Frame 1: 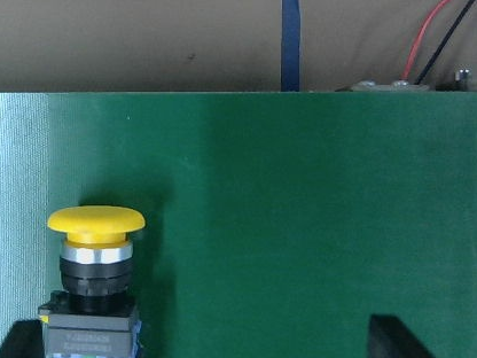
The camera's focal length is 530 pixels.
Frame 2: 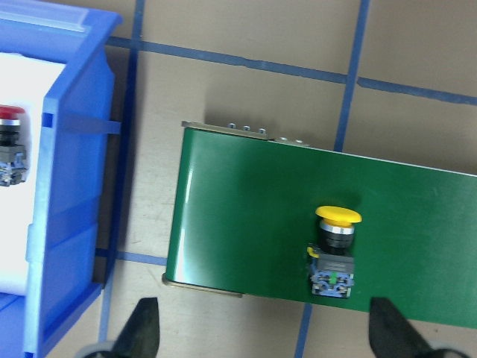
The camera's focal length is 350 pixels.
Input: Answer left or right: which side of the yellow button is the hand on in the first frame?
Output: Right.
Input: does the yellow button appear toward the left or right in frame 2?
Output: Right.
